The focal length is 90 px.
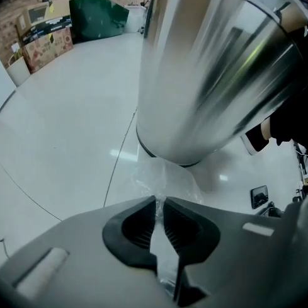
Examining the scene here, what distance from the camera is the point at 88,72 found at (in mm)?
290

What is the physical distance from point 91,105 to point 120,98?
3.85 inches

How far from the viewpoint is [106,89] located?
0.931 ft

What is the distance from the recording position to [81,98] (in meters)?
0.251

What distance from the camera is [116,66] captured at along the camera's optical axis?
1.094ft

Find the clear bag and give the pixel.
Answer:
(161, 179)

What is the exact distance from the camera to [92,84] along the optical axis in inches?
10.85

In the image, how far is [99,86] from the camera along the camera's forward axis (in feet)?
0.920

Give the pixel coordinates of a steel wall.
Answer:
(219, 76)

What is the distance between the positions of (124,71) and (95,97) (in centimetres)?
20.5

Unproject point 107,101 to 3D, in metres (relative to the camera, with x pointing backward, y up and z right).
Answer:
(-0.270, 0.173, -0.152)

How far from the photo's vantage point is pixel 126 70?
0.338 m

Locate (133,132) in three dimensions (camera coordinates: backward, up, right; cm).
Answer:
(-25.6, 5.9, -5.8)

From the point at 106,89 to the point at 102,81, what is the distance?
0.182ft

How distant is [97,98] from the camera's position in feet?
0.870
